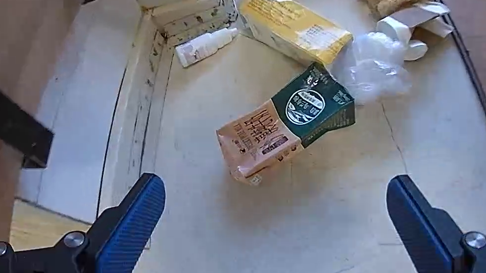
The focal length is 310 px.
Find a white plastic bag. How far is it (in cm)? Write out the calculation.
Pixel: (368, 70)
Edges: (362, 35), (379, 99)
Size in the image = √((379 − 362)² + (99 − 35)²) = 66 px
Actual size ≈ 6.9 cm
Distance = focal length × actual size ÷ size in the image = 310 × 6.9 ÷ 66 = 32.4 cm
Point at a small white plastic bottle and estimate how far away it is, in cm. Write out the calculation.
Pixel: (204, 45)
Edges: (178, 58), (237, 30)
Size in the image = √((237 − 178)² + (58 − 30)²) = 65 px
Actual size ≈ 9.0 cm
Distance = focal length × actual size ÷ size in the image = 310 × 9.0 ÷ 65 = 42.9 cm
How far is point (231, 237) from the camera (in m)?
0.282
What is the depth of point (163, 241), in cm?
29.2
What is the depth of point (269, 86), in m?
0.359
